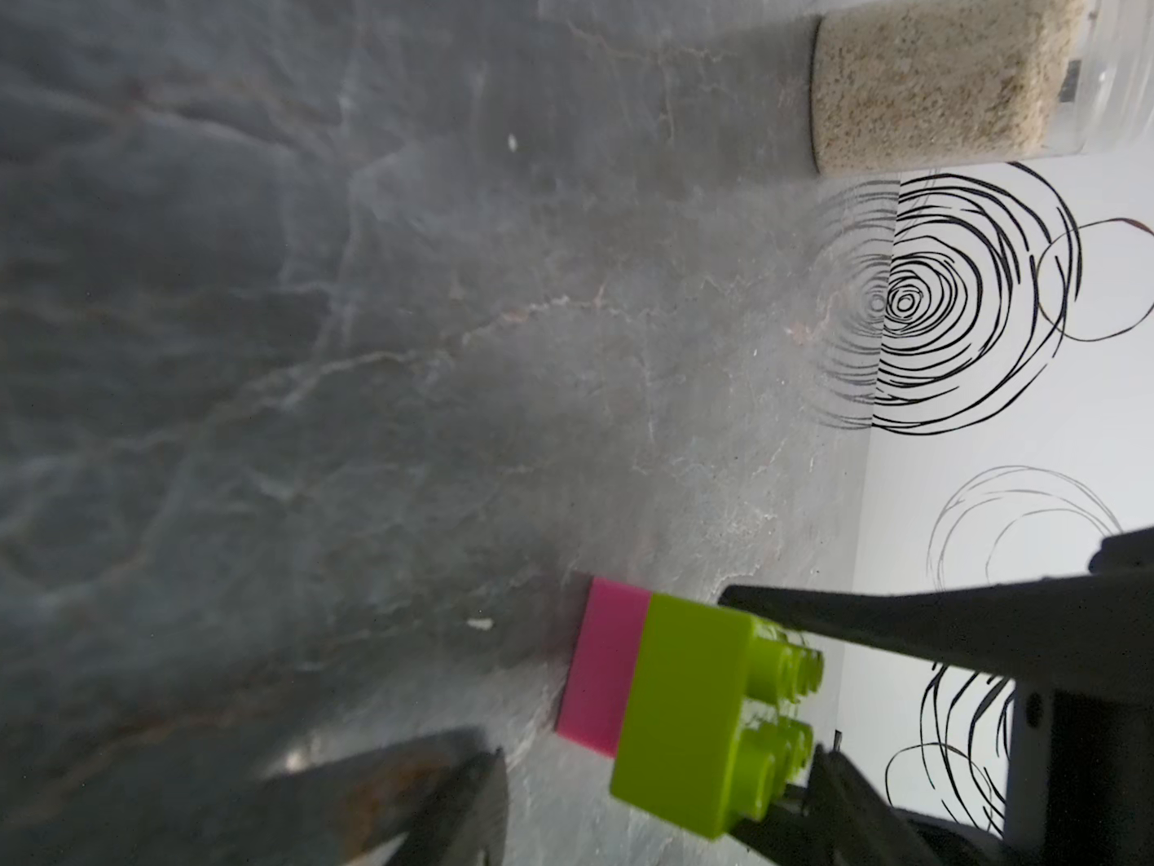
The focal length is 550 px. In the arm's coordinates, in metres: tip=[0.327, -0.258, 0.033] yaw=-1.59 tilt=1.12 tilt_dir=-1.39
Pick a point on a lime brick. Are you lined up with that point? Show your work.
Lime brick: at (689, 713)
Spot straight below the gripper: (531, 724)
Error right in the image ≈ -0.001 m
Error up in the image ≈ 0.015 m
Image right, in the arm's axes = (cos(yaw), sin(yaw)) = (cos(-1.59), sin(-1.59)) = (-0.019, -1.000)
Image up, in the arm's axes = (-sin(yaw), cos(yaw)) = (1.000, -0.019)
Move = error right × image right + error up × image up = -0.001 × (-0.019, -1.000) + 0.015 × (1.000, -0.019) = (0.015, 0.001) m
New position = tip + move = (0.327, -0.258) + (0.015, 0.001) = (0.342, -0.257) m
Distance to move = √(0.015² + 0.001²) = 0.015 m
Lined up (within 0.02 m)? 0.015 < 0.02, so yes
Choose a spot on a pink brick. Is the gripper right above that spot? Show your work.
Pink brick: at (605, 672)
Spot straight below the gripper: (531, 724)
Error right in the image ≈ 0.014 m
Error up in the image ≈ 0.004 m
Image right, in the arm's axes = (cos(yaw), sin(yaw)) = (cos(-1.59), sin(-1.59)) = (-0.019, -1.000)
Image up, in the arm's axes = (-sin(yaw), cos(yaw)) = (1.000, -0.019)
Move = error right × image right + error up × image up = 0.014 × (-0.019, -1.000) + 0.004 × (1.000, -0.019) = (0.004, -0.014) m
New position = tip + move = (0.327, -0.258) + (0.004, -0.014) = (0.331, -0.272) m
Distance to move = √(0.004² + (-0.014)²) = 0.015 m
Lined up (within 0.02 m)? 0.015 < 0.02, so yes
